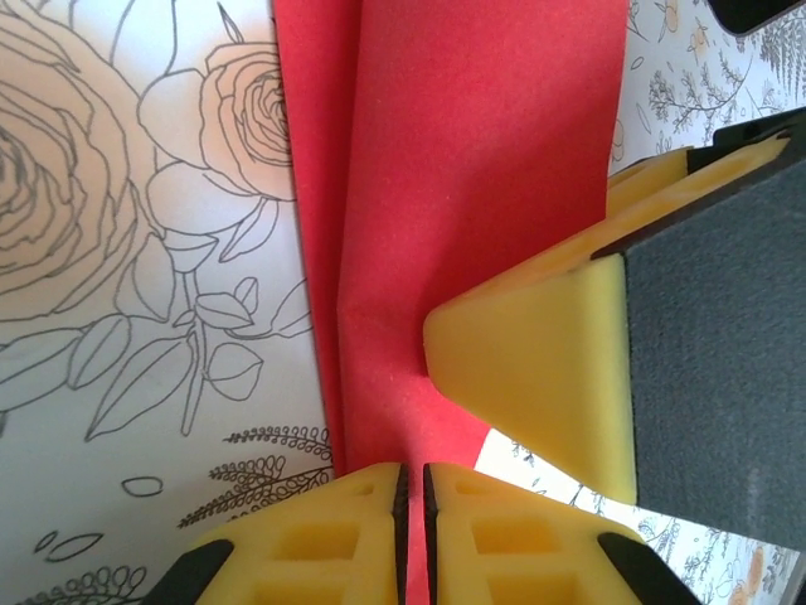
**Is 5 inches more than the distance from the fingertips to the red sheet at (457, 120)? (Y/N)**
Y.

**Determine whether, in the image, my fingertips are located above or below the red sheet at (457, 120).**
Below.

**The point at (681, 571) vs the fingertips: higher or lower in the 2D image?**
Lower.

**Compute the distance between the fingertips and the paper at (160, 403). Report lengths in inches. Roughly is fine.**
2 inches.

